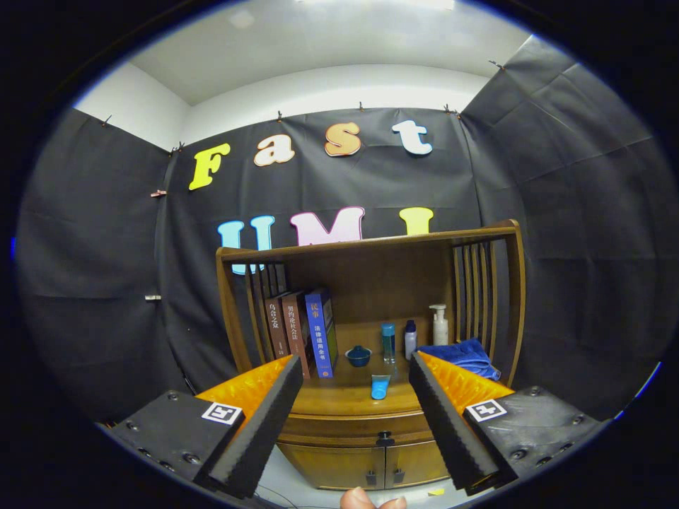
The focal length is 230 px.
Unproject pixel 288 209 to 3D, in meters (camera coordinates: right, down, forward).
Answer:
(-0.251, -0.251, 1.092)

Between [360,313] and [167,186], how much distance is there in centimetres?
150.0

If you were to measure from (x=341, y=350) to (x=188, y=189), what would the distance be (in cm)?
132.4

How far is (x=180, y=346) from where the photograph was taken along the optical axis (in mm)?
1001

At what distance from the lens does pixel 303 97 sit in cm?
125.2

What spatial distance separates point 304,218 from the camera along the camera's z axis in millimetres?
1080

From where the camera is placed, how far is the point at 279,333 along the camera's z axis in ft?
1.71

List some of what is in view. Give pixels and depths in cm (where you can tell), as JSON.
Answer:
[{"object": "countertop", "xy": [341, 397], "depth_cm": 42.3}, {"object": "small dark knob", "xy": [383, 439]}, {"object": "folded blue cloth", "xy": [467, 358], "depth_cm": 40.5}, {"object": "pump bottle", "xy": [440, 324], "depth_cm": 56.6}, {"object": "wooden cabinet", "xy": [356, 424], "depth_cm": 33.0}, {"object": "small blue tube", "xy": [379, 387], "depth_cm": 43.2}]

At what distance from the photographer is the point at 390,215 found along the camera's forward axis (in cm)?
104.8

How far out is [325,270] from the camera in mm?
714

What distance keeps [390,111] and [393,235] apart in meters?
0.94

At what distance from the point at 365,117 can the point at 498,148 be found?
0.79m

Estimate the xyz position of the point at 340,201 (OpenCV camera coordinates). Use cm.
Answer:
(0.3, -29.2, 107.8)

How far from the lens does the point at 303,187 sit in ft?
3.62

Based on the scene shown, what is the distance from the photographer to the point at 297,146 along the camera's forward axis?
1150 millimetres

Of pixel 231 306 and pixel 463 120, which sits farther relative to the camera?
pixel 463 120

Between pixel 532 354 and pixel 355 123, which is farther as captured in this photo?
pixel 355 123
